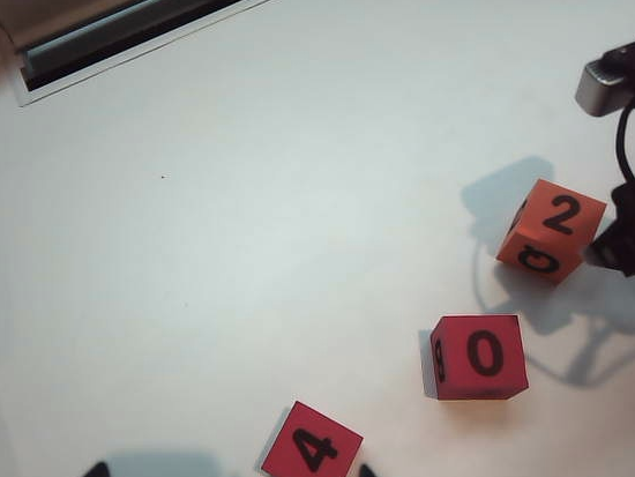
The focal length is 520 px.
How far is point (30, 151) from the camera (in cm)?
52.2
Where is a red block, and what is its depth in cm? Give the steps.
Position in the image: (309, 457)
Edges: (276, 438), (346, 474)
Size in pixels = sqrt((346 - 276)^2 + (474 - 438)^2) = 79 px
True size: about 5.0 cm
Depth = focal length * true size / size in pixels = 520 * 5.0 / 79 = 32.9 cm
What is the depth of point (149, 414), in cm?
41.3
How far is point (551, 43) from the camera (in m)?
0.508
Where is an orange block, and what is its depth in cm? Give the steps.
Position in the image: (555, 221)
Edges: (534, 272), (568, 190)
Size in pixels = sqrt((568 - 534)^2 + (272 - 190)^2) = 89 px
True size: about 6.6 cm
Depth = focal length * true size / size in pixels = 520 * 6.6 / 89 = 38.6 cm
